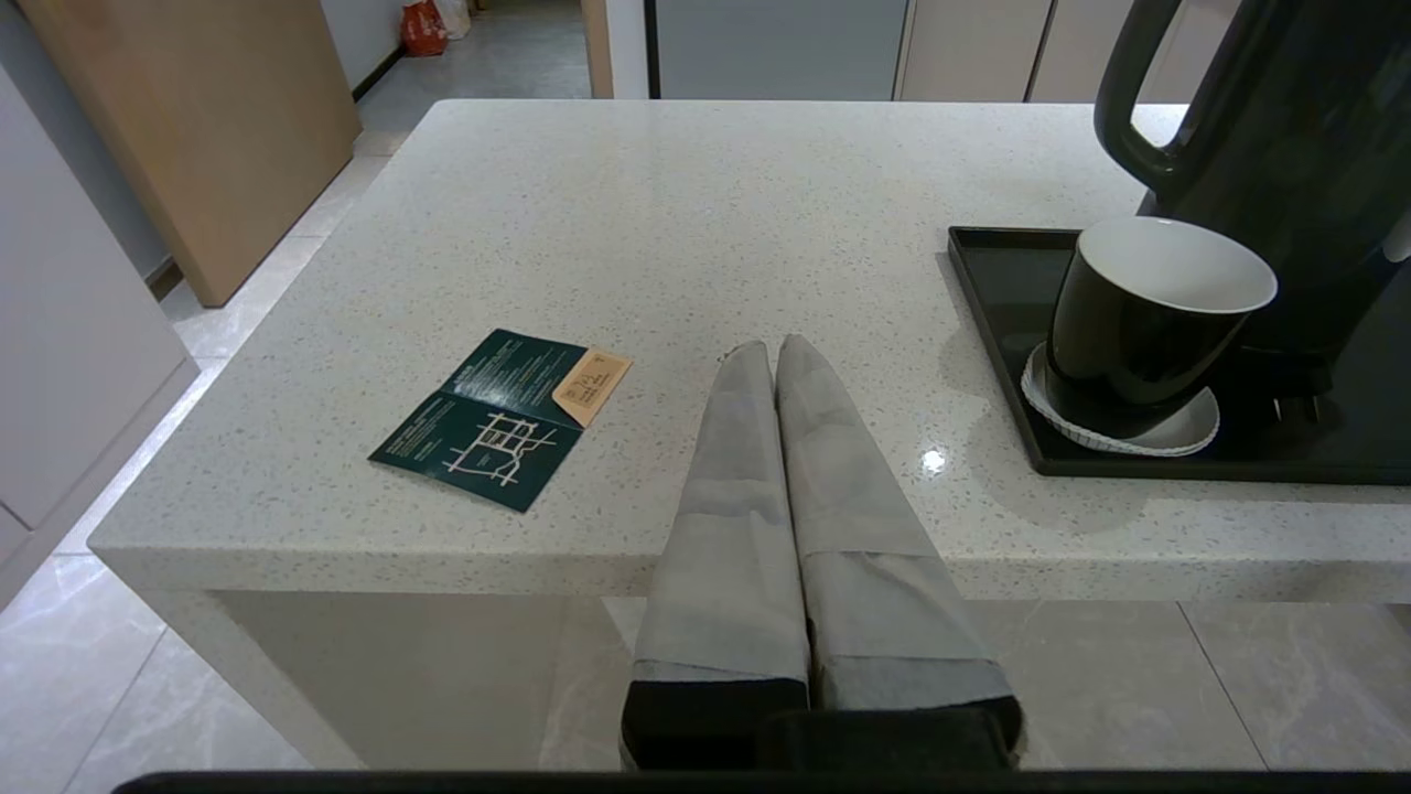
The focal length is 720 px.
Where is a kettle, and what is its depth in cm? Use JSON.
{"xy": [1281, 169], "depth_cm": 37.9}
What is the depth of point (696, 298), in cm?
50.6
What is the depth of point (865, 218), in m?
0.592
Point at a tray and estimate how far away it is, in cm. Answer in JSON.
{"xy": [1345, 448], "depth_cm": 39.1}
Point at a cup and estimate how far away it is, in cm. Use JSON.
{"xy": [1169, 334], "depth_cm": 33.3}
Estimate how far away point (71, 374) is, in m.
1.385
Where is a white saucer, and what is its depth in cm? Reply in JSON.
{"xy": [1183, 433], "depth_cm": 38.0}
